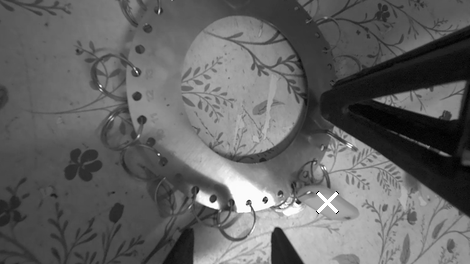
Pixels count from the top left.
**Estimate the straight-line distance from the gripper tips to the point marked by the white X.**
7.0 centimeters from the fingertips.

